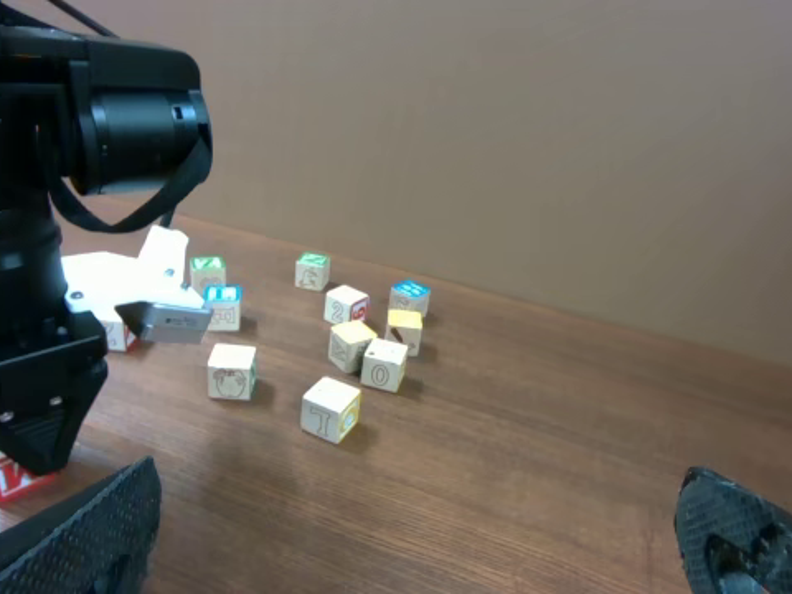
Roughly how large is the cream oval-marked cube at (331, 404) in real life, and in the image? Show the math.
Physical size ≈ 3.9 cm
Edges: (320, 436), (340, 382)
Apparent size = √((340 - 320)² + (436 - 382)²) = 58 px
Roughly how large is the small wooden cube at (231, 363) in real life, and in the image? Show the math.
Physical size ≈ 3.8 cm
Edges: (231, 345), (231, 398)
Apparent size = 398 - 345 = 53 px
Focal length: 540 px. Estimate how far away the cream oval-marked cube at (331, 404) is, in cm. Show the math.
Distance = focal length · physical size / apparent size = 540 · 3.9 / 58 = 36.3 cm
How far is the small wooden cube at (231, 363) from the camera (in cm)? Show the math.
Distance = focal length · physical size / apparent size = 540 · 3.8 / 53 = 38.7 cm
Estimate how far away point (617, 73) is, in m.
0.516
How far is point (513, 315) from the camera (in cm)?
58.6
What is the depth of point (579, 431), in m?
0.417
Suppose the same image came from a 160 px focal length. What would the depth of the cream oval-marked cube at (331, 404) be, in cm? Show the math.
Distance = focal length · physical size / apparent size = 160 · 3.9 / 58 = 10.8 cm
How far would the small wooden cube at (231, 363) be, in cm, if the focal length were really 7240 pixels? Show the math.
Distance = focal length · physical size / apparent size = 7240 · 3.8 / 53 = 519.1 cm
